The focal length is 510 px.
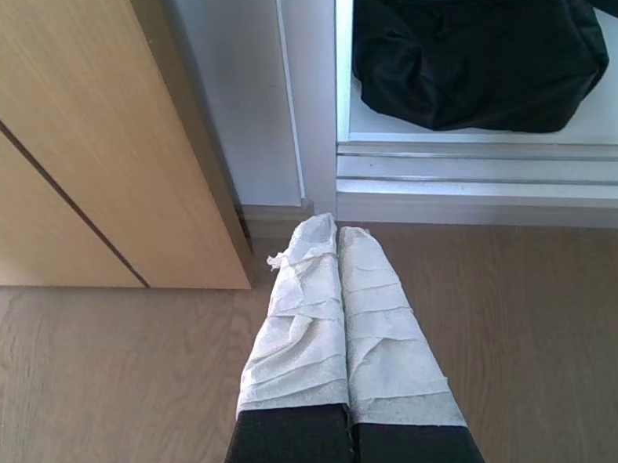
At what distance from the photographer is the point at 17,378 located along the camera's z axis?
2.363 feet

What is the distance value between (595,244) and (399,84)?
387mm

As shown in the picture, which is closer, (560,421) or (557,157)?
(560,421)

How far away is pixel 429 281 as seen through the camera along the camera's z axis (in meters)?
0.77

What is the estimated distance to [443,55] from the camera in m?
0.76

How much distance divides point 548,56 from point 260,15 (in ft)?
1.55

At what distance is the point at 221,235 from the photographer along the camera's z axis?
59.3 cm

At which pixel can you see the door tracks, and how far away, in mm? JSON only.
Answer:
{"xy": [557, 172], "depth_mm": 768}

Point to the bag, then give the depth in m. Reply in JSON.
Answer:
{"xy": [478, 56], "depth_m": 0.770}

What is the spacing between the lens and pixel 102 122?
1.338 ft

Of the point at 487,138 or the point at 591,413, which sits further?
the point at 487,138

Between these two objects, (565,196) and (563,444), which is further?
(565,196)

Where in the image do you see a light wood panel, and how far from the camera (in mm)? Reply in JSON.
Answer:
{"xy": [16, 127], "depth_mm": 415}

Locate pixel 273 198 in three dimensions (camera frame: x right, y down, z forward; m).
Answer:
(-0.054, -0.048, 0.743)

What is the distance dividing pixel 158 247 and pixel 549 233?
58.6 cm

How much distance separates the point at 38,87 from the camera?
0.37 metres

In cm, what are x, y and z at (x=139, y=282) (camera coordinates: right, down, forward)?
(-25.1, 7.5, 73.4)

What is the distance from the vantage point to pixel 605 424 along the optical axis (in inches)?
26.41

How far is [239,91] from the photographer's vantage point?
1.784 ft

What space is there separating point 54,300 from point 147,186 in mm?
401
